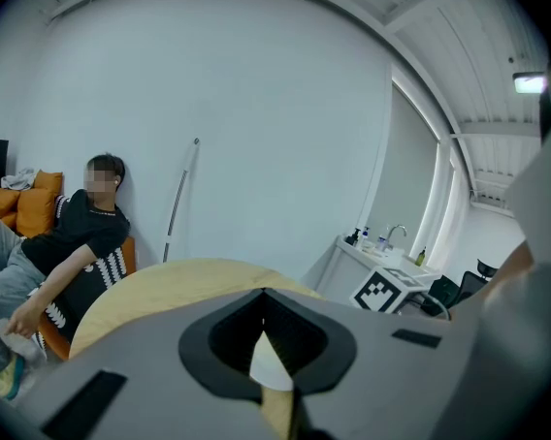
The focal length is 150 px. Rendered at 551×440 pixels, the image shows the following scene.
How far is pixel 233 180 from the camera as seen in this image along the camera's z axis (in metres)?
0.710

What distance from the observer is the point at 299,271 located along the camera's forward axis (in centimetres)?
97.9

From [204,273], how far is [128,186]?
2.270 ft

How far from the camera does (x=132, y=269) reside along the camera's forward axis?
625mm

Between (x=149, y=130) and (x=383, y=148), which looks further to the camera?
(x=383, y=148)

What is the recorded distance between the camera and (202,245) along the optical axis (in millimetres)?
753

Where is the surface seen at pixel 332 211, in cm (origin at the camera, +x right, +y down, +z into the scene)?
(36.5, -5.2, 91.5)

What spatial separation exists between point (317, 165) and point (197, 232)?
2.537 ft

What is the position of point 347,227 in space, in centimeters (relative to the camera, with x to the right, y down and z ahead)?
(51.1, 5.2, 98.7)

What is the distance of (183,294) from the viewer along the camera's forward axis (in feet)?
0.915

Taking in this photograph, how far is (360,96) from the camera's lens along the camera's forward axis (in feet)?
2.473

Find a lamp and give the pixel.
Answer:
(532,83)

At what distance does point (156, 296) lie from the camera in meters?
0.238

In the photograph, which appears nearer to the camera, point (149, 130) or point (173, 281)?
point (173, 281)

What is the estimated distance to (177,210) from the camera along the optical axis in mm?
668

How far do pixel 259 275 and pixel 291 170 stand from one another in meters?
0.571

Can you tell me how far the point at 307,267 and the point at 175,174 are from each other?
987 millimetres

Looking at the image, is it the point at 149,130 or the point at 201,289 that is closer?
the point at 201,289
